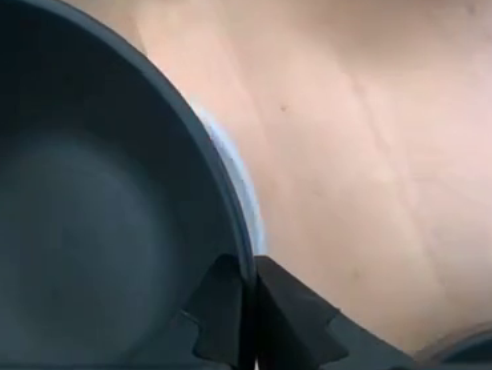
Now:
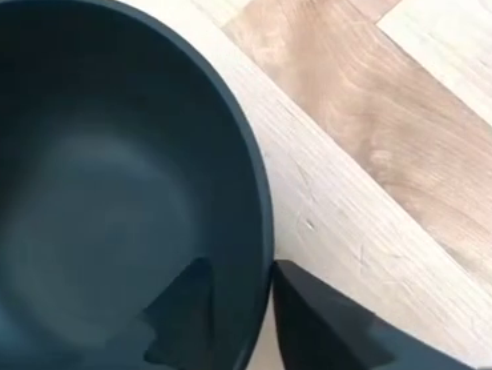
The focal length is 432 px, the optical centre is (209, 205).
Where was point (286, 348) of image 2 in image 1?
on the gripper
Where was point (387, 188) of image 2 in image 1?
out of view
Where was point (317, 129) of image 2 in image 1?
out of view
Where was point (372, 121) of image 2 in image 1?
out of view
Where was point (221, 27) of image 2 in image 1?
out of view
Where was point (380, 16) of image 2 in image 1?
out of view
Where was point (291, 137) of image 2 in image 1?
out of view
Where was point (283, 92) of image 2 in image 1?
out of view
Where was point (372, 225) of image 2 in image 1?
out of view
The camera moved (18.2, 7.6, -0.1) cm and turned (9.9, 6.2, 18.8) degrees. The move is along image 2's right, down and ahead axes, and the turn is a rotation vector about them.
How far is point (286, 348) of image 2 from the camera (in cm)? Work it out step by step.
Match in image 1: it moves with the camera, so can't triangulate
Depth: about 9.0 cm
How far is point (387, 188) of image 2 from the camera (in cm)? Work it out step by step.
Match in image 1: out of view, so can't triangulate
Depth: about 17.1 cm
